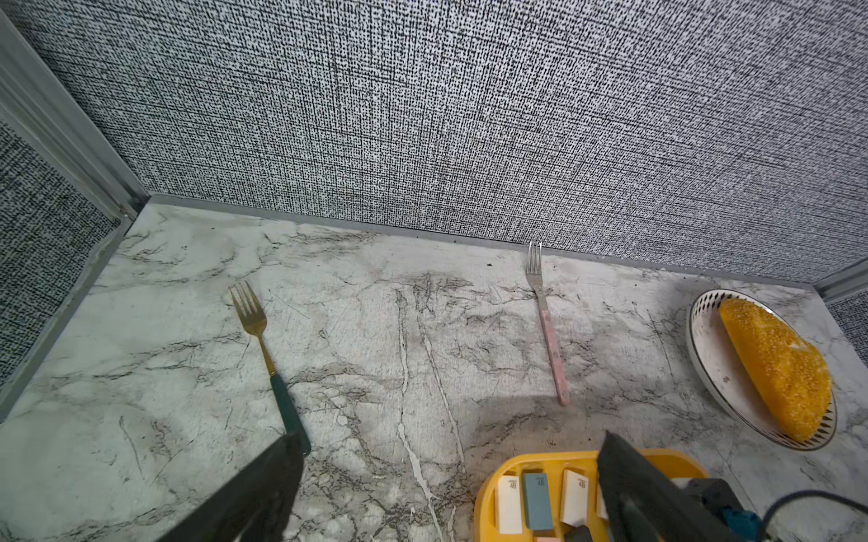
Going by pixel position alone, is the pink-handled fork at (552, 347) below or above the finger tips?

above

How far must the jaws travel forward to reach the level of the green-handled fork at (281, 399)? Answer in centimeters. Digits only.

15.7

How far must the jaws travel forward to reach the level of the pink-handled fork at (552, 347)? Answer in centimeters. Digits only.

24.7

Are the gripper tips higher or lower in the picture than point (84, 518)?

higher

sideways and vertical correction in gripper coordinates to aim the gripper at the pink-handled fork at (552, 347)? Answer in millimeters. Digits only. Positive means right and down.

(139, 164)

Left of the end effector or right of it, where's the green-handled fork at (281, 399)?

left

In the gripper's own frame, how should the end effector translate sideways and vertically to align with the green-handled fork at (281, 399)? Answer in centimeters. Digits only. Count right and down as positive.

(-16.3, 15.2)

